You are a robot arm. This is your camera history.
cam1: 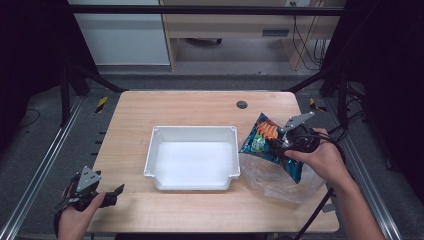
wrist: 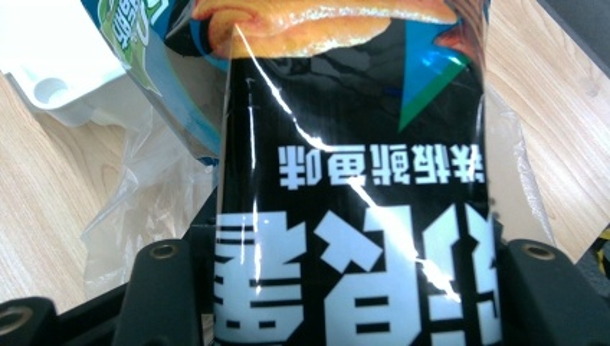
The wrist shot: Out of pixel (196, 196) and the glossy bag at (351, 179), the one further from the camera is pixel (196, 196).
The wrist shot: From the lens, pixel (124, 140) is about twenty-three centimetres away.
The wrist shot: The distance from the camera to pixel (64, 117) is seventeen centimetres.
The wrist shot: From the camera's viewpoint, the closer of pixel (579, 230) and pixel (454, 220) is pixel (454, 220).
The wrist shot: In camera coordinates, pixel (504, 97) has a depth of thirty-one centimetres.
